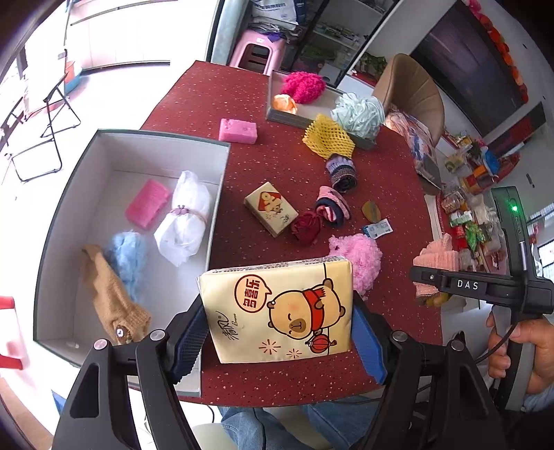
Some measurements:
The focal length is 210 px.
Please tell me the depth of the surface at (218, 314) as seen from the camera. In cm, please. ~9.2 cm
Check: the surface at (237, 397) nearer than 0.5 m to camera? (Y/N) Y
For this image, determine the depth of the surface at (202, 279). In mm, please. ~92 mm
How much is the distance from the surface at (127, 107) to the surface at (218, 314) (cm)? ~48.7 cm
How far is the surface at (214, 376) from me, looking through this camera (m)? ~0.228 m
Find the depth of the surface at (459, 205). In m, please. ~0.862 m
